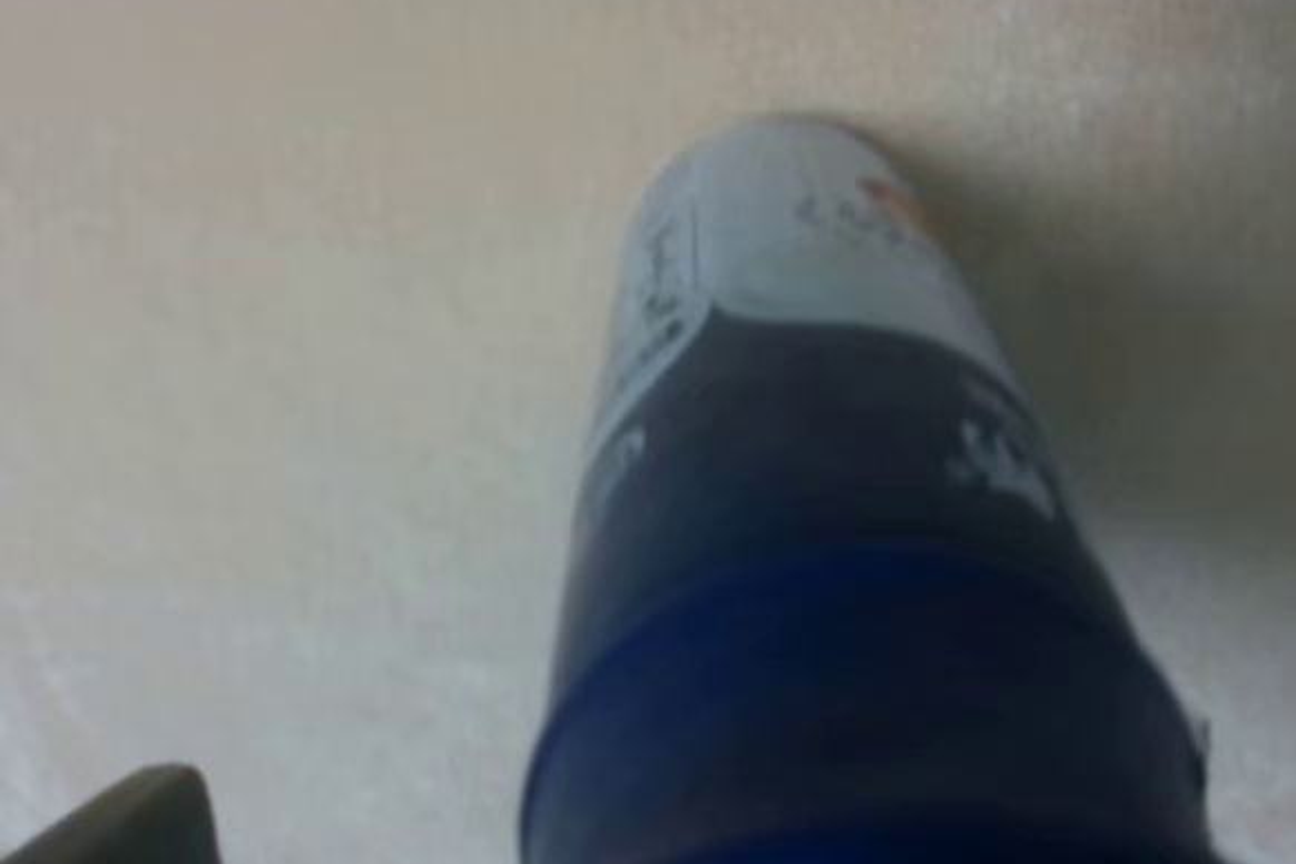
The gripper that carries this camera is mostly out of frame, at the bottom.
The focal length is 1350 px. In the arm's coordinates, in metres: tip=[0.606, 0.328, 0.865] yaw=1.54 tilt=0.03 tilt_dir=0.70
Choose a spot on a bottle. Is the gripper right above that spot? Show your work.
Bottle: pixel (825, 533)
Where the gripper would land: (728, 406)
Offset right in the picture ≈ 0.003 m
Offset up in the picture ≈ 0.041 m (as if seen from straight overhead; perspective puts the point's pixel below the landing spot)
Picture right, in the arm's axes = (cos(yaw), sin(yaw)) = (cos(1.54), sin(1.54)) = (0.031, 1.000)
Picture up, in the arm's axes = (-sin(yaw), cos(yaw)) = (-1.000, 0.031)
Move = offset right × picture right + offset up × picture up = 0.003 × (0.031, 1.000) + 0.041 × (-1.000, 0.031) = (-0.041, 0.004) m
Goal = tip + move = (0.606, 0.328) + (-0.041, 0.004) = (0.565, 0.332) m
Distance to move = √((-0.041)² + 0.004²) = 0.041 m
Lined up (within 0.02 m)? 0.041 ≥ 0.02, so no
